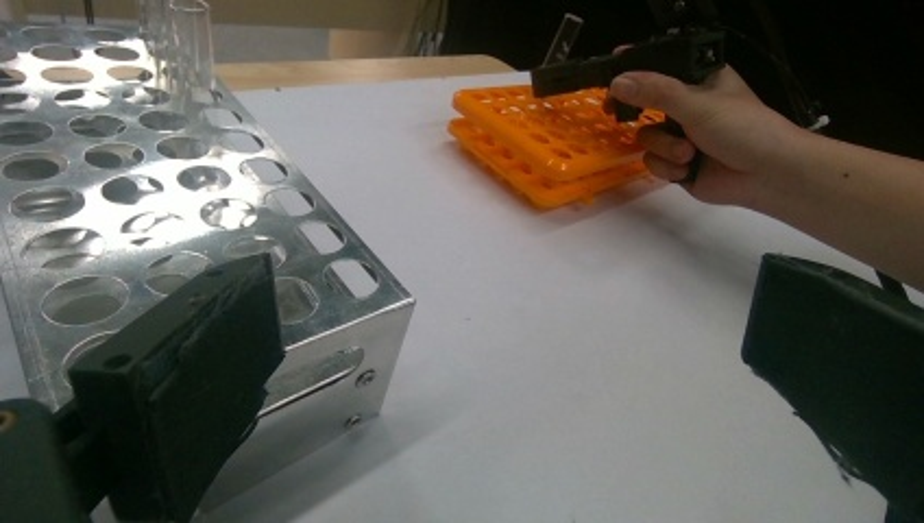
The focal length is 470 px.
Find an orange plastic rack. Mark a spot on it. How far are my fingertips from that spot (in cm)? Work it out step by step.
Where the fingertips would meet: pixel (503, 269), depth ≈ 11.2 cm
Orange plastic rack: pixel (550, 144), depth ≈ 35.7 cm
Forward = object depth - fingertip depth = 35.7 - 11.2 = 24.5 cm
Right of the fingertips ≈ 5.7 cm
Down from the fingertips ≈ -9.0 cm
Distance = √(forward² + right² + down²) = √(24.5² + 5.7² + (-9.0)²) = 26.7 cm
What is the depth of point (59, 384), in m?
0.11
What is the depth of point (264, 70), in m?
0.48
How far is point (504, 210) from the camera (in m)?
0.36
